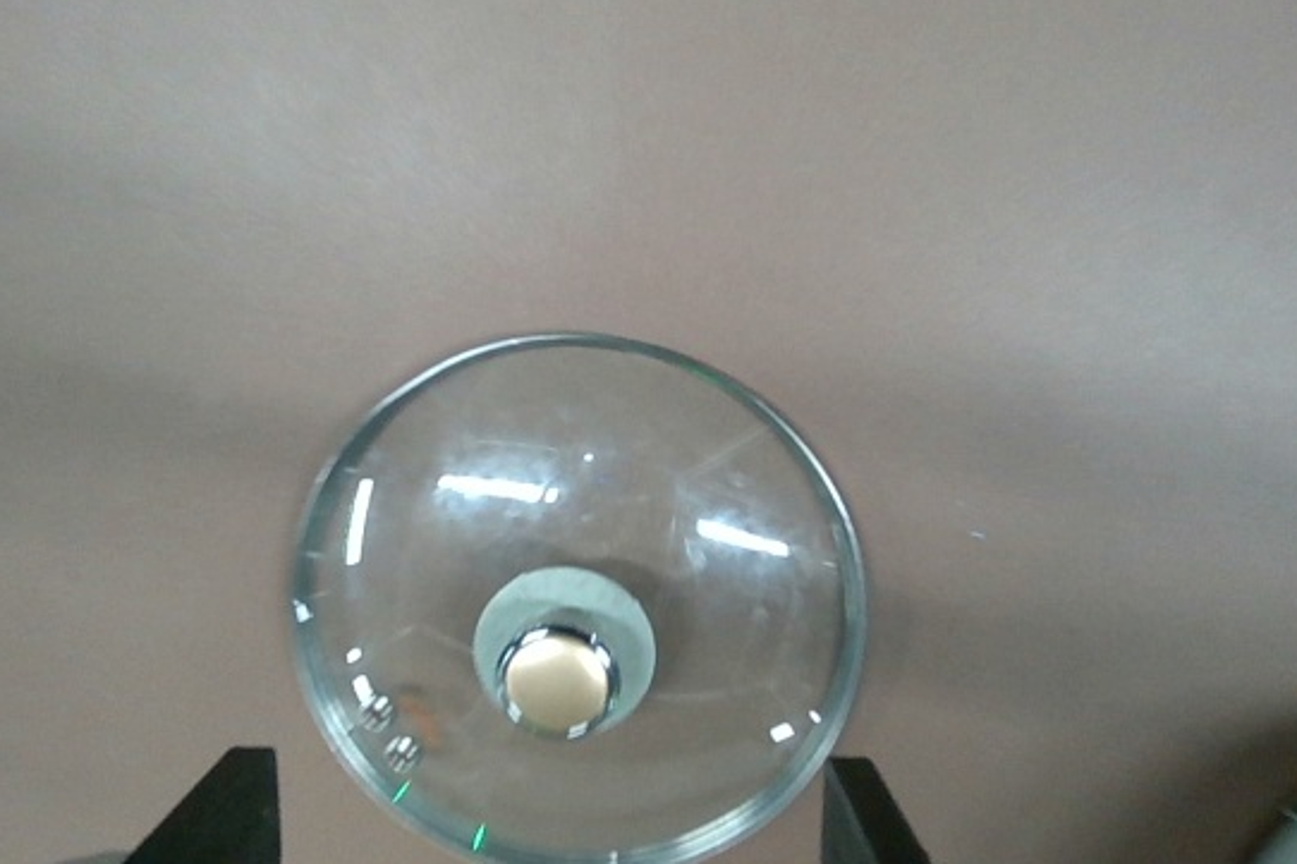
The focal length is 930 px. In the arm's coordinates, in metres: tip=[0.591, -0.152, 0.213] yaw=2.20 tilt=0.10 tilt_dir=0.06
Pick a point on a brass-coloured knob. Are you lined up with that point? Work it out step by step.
Brass-coloured knob: pixel (565, 678)
Spot straight below the gripper: (614, 514)
Offset right in the image: about -0.015 m
Offset up in the image: about -0.048 m
Image right, in the arm's axes = (cos(yaw), sin(yaw)) = (cos(2.20), sin(2.20)) = (-0.589, 0.808)
Image up, in the arm's axes = (-sin(yaw), cos(yaw)) = (-0.808, -0.589)
Move = offset right * image right + offset up * image up = -0.015 * (-0.589, 0.808) + (-0.048) * (-0.808, -0.589) = (0.048, 0.016) m
New position = tip + move = (0.591, -0.152) + (0.048, 0.016) = (0.639, -0.136) m
Distance to move = sqrt(0.048^2 + 0.016^2) = 0.051 m
Lined up (within 0.02 m)? 0.051 >= 0.02, so no
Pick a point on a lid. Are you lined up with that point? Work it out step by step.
Lid: pixel (580, 589)
Spot straight below the gripper: (614, 514)
Offset right in the image: about -0.012 m
Offset up in the image: about -0.021 m
Image right, in the arm's axes = (cos(yaw), sin(yaw)) = (cos(2.20), sin(2.20)) = (-0.589, 0.808)
Image up, in the arm's axes = (-sin(yaw), cos(yaw)) = (-0.808, -0.589)
Move = offset right * image right + offset up * image up = -0.012 * (-0.589, 0.808) + (-0.021) * (-0.808, -0.589) = (0.024, 0.003) m
New position = tip + move = (0.591, -0.152) + (0.024, 0.003) = (0.615, -0.149) m
Distance to move = sqrt(0.024^2 + 0.003^2) = 0.024 m
Lined up (within 0.02 m)? 0.024 >= 0.02, so no
